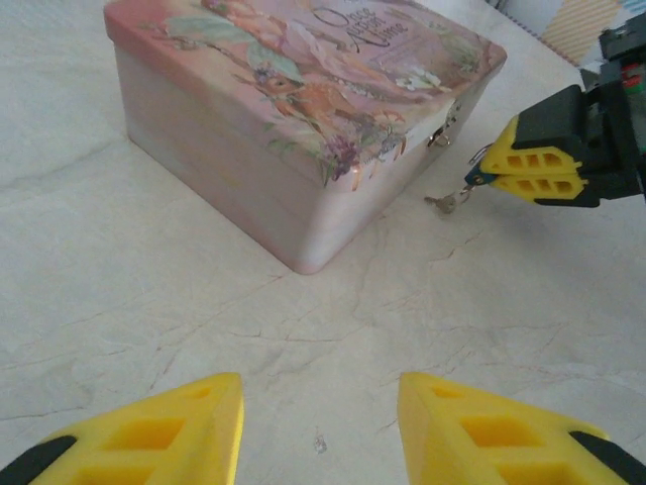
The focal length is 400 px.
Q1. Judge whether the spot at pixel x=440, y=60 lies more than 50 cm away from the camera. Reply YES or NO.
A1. NO

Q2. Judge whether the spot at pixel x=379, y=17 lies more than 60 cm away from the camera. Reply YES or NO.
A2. NO

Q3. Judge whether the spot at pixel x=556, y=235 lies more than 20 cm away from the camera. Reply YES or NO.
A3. YES

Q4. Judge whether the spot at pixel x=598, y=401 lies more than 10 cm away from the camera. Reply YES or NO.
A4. YES

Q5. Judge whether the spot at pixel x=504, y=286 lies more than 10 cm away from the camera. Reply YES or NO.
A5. YES

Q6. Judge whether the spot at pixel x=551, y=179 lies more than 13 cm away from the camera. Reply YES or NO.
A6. YES

